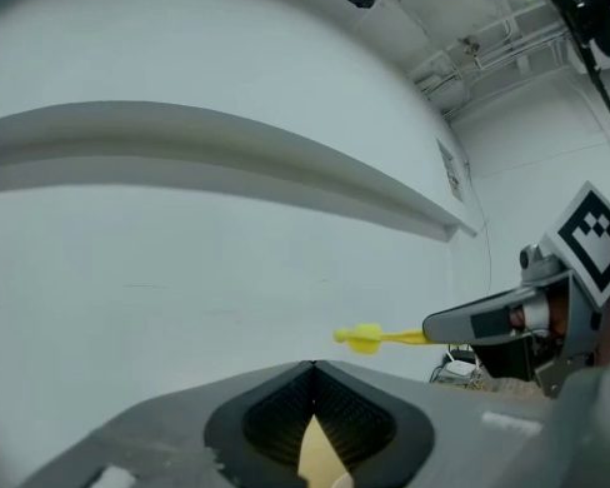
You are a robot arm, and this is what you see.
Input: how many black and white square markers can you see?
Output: there's one black and white square marker.
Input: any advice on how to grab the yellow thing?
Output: gently, by its narrow stem
Input: is the spot at (460, 328) more distant from the lens than the spot at (439, 272)
Output: No
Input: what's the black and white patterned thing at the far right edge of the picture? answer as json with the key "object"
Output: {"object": "square fiducial marker"}
Input: What depth does the camera see the spot at (454, 298) at? Reply in plain English.
Output: The depth at the spot at (454, 298) is 1283 millimeters.
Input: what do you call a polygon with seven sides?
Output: a heptagon
Input: So how much further back is the spot at (458, 125) than the point near (450, 170), then? Reply in plain English.
Output: Subtracting the depth of the point near (450, 170) from that of the spot at (458, 125) gives 359 millimeters.
